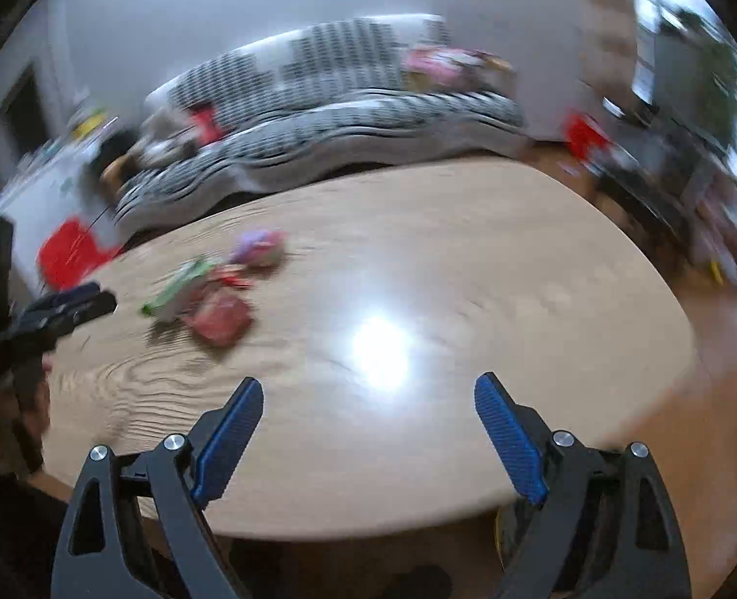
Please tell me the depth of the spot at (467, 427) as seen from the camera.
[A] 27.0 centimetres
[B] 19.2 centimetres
[B] 19.2 centimetres
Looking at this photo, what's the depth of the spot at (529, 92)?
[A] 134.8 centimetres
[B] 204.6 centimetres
[A] 134.8 centimetres
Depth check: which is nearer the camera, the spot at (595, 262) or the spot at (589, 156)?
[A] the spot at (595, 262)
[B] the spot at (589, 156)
[A] the spot at (595, 262)
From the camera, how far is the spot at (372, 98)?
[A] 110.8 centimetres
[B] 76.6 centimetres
[A] 110.8 centimetres
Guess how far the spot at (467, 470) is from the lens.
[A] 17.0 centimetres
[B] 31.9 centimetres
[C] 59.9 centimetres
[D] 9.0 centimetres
[A] 17.0 centimetres
